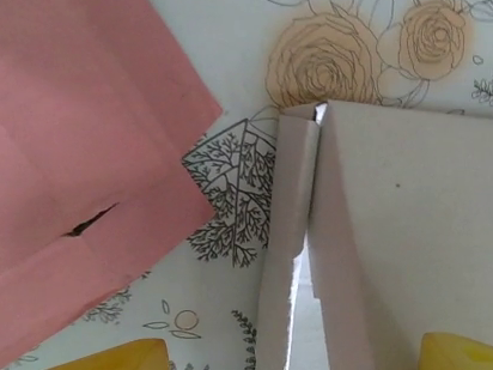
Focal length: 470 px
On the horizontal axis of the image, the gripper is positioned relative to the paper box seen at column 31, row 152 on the right.
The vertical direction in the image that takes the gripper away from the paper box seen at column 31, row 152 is down.
